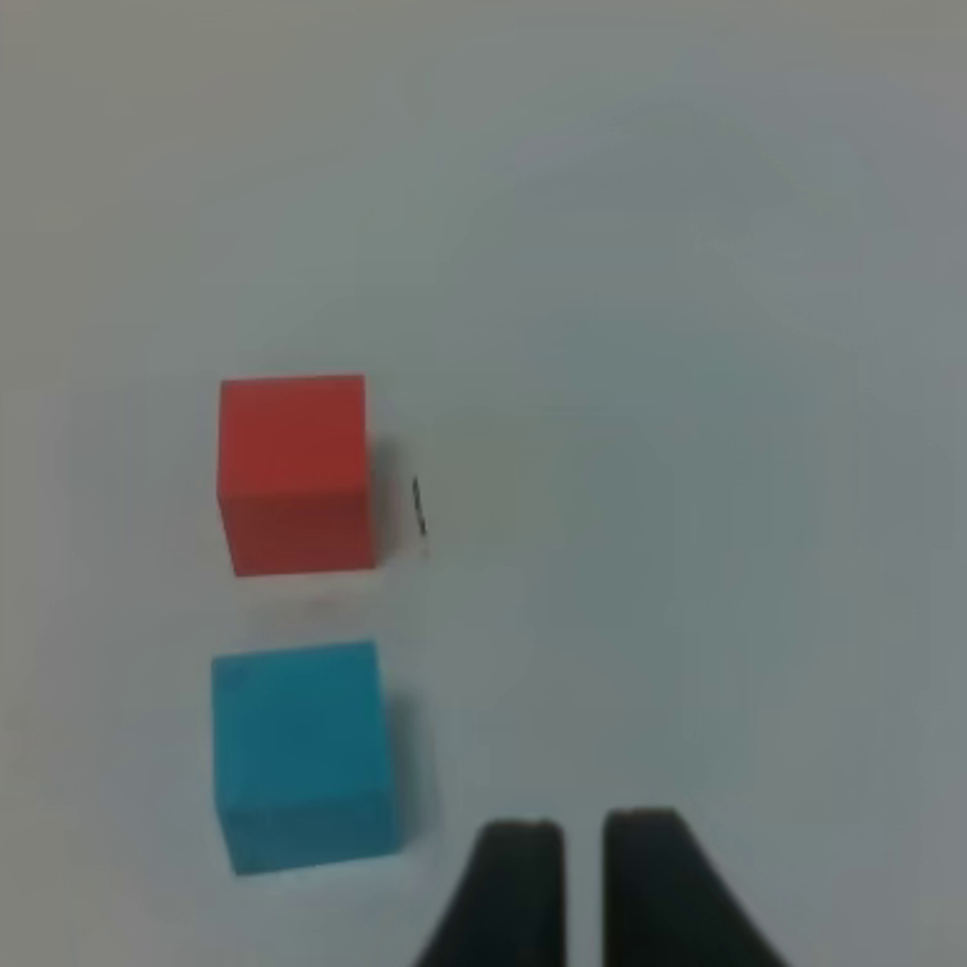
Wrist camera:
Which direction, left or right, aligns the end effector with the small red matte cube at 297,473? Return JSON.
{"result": "left"}
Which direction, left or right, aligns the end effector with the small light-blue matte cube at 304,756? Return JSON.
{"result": "left"}
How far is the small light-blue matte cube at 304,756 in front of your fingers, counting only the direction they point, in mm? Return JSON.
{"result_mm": 200}
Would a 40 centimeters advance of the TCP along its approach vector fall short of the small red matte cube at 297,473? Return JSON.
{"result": false}
